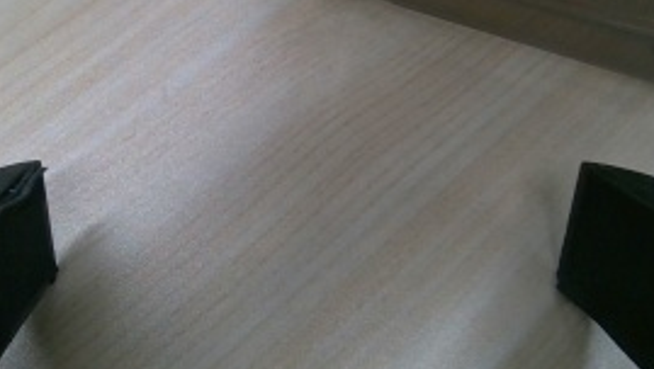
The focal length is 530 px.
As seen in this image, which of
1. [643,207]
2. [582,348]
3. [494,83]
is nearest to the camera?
[643,207]

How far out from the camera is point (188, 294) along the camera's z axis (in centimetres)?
9.8

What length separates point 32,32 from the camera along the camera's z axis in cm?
11.6

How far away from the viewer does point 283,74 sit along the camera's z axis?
119mm

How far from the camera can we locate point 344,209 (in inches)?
4.26

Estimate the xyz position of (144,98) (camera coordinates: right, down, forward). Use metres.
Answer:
(-0.041, -0.019, 0.113)

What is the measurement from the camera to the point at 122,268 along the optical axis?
99 millimetres

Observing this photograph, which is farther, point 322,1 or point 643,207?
point 322,1

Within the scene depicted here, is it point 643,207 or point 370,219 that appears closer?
point 643,207

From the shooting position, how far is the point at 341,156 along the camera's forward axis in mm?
113

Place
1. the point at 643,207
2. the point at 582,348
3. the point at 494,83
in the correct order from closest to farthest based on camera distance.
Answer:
the point at 643,207 → the point at 582,348 → the point at 494,83

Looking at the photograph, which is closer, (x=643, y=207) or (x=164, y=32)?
(x=643, y=207)

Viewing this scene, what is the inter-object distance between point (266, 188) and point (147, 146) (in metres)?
0.027

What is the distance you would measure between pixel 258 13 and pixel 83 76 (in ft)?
0.144

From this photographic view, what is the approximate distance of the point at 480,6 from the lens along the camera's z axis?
0.432 ft

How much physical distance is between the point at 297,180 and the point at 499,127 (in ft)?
0.150

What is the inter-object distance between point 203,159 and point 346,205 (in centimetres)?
3.1

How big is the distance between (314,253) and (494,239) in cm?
3.6

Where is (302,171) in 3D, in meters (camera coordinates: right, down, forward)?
(-0.005, -0.003, 0.110)

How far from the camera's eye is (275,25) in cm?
12.4

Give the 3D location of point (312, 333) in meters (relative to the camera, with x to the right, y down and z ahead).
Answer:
(-0.003, 0.027, 0.099)

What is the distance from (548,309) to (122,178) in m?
0.086

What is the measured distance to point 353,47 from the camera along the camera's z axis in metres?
0.123
